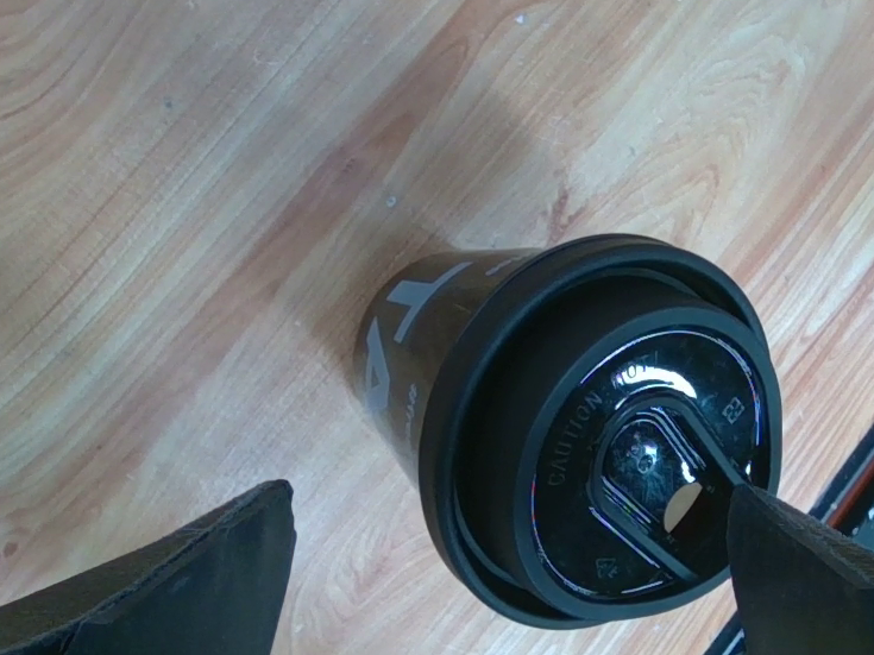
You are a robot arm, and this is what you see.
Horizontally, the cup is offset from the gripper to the right.
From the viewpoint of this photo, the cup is 6 inches away.
